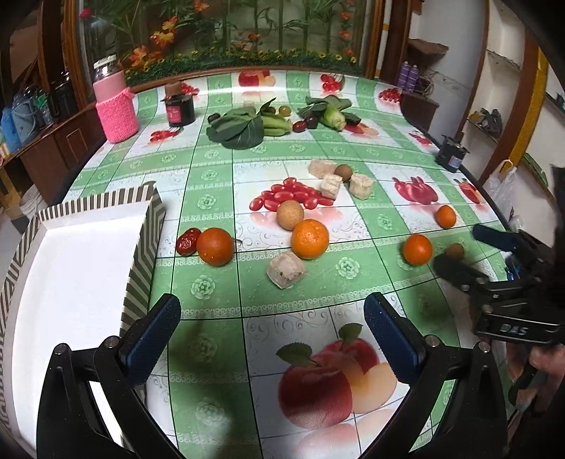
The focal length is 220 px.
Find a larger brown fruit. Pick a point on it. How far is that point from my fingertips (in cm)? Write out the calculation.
Where the fingertips would meet: at (271, 288), depth ≈ 13.1 cm
Larger brown fruit: at (290, 214), depth ≈ 19.5 cm
Ahead = object depth - fingertip depth = 19.5 - 13.1 = 6.4 cm
Right of the fingertips ≈ 1.6 cm
Down from the fingertips ≈ -5.0 cm
Total distance = √(ahead² + right² + down²) = √(6.4² + 1.6² + (-5.0)²) = 8.3 cm
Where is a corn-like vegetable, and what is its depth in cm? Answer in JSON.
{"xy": [332, 117], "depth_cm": 35.1}
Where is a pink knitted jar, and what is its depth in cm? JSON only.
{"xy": [115, 106], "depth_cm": 27.8}
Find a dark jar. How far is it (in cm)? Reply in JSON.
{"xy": [181, 108], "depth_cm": 33.5}
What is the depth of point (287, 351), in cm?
13.7
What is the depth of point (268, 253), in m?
0.192
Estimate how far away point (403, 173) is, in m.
0.295
